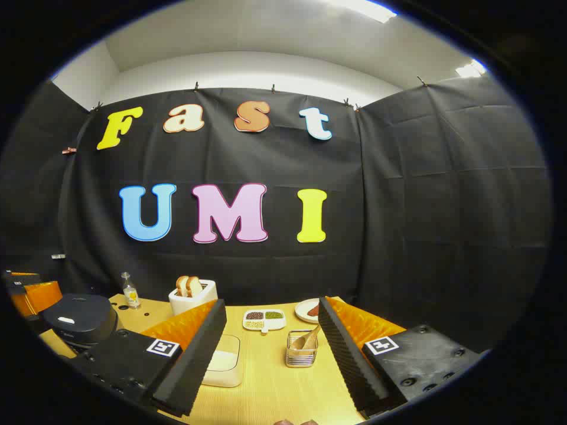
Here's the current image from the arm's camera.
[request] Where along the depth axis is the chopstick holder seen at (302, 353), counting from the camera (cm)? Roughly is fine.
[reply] 33cm
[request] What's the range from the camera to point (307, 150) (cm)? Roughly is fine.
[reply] 107cm
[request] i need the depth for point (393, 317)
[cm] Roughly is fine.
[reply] 79cm
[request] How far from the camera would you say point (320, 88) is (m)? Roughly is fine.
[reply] 1.24m
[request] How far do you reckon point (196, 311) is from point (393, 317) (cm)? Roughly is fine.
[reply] 116cm
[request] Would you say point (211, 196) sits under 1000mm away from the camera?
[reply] yep
